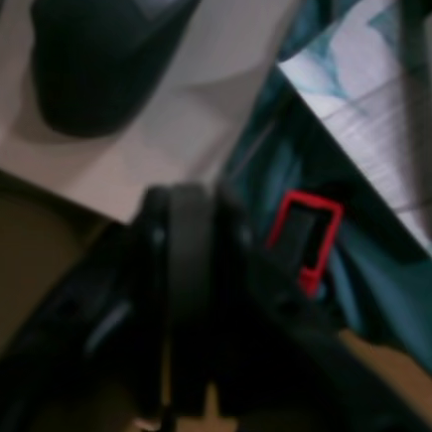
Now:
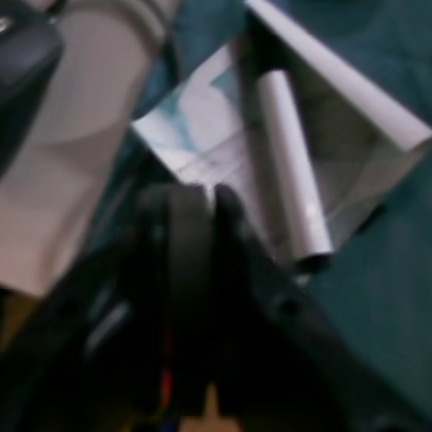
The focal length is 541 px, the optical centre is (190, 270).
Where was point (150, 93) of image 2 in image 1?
[298, 32]
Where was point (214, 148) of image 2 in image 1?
[365, 95]
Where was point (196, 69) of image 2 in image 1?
[353, 5]
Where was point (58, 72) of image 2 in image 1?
[200, 7]
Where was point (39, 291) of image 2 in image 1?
hidden
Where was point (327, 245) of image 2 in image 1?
out of view
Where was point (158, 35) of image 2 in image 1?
out of view
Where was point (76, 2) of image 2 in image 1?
out of view
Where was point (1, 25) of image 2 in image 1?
out of view
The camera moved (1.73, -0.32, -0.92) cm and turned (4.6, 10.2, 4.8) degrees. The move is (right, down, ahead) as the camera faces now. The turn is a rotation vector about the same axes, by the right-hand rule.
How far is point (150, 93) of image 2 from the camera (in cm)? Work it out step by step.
In image 1: (298, 32)
Lens distortion: small
Without the rotation = (298, 32) rotated by (-4.6, -10.2, -4.8) degrees = (181, 82)
Parallax in x = 181 - 150 = 31 px
Pixels from centre = 181 - 190 = -9 px
Depth = (focal length * move right - pixels from centre * move ahead) / parallax = (541 * 1.73 - (-9) * (-0.92)) / 31 = (935.93 - 8.28) / 31 = 927.65 / 31 = 29.9 cm
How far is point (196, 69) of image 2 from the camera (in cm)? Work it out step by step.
In image 1: (353, 5)
Lens distortion: small
Without the rotation = (353, 5) rotated by (-4.6, -10.2, -4.8) degrees = (229, 57)
Parallax in x = 229 - 196 = 33 px
Pixels from centre = 229 - 190 = 39 px
Depth = (focal length * move right - pixels from centre * move ahead) / parallax = (541 * 1.73 - 39 * (-0.92)) / 33 = (935.93 - (-35.88)) / 33 = 971.81 / 33 = 29.4 cm
